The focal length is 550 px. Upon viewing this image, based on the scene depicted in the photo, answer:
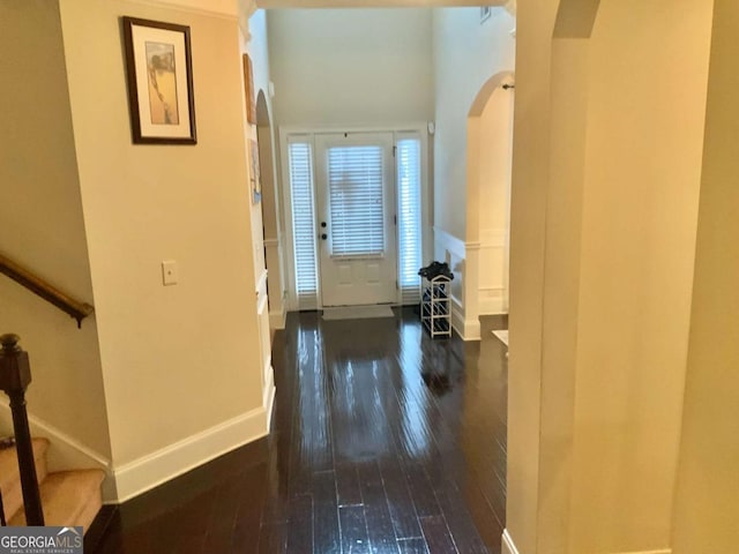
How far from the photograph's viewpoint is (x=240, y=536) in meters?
2.40

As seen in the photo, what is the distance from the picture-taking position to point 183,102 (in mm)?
2740

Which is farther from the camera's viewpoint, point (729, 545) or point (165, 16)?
point (165, 16)

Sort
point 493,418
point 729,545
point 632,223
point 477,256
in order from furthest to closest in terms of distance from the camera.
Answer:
point 477,256, point 493,418, point 632,223, point 729,545

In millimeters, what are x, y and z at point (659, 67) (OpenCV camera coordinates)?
(891, -643, 1676)

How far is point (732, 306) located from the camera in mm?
898

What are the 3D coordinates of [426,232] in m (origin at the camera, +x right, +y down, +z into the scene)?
(0.67, -0.52, 6.37)

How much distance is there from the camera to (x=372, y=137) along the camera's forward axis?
6105 mm

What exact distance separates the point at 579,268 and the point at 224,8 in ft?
7.53

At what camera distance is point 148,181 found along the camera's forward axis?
105 inches

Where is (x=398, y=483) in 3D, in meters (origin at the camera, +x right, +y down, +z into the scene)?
(0.15, 1.05, 2.78)

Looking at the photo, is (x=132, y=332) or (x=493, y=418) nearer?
(x=132, y=332)

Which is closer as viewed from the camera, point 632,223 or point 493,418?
point 632,223

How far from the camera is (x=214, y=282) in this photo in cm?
301

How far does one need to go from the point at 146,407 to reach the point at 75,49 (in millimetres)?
1715

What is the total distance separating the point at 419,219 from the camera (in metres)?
6.33

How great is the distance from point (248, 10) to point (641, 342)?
111 inches

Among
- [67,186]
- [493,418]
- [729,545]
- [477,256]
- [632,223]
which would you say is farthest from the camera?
[477,256]

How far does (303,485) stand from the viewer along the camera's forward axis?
2.79 meters

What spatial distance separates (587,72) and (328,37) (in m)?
4.88

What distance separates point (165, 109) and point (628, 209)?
2138 millimetres

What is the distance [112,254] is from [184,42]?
3.63 feet

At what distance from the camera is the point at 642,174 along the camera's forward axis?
174 cm
